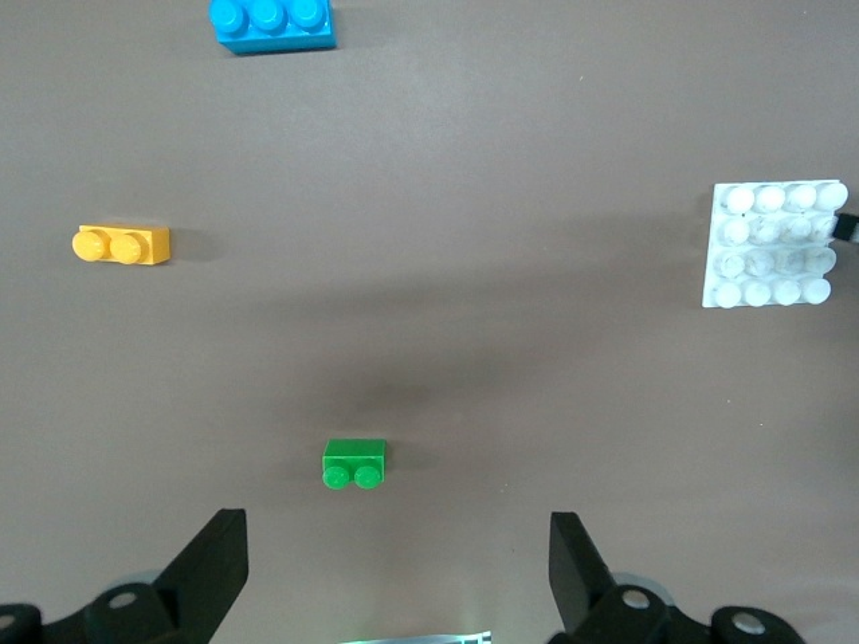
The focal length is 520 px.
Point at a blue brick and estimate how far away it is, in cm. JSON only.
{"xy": [248, 26], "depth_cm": 42.2}
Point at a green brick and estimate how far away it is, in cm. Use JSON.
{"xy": [350, 459], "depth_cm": 54.4}
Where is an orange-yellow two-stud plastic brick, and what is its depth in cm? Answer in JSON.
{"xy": [141, 244], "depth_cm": 46.2}
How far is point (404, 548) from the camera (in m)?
0.613
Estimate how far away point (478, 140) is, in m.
0.494
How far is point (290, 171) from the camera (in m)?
0.493
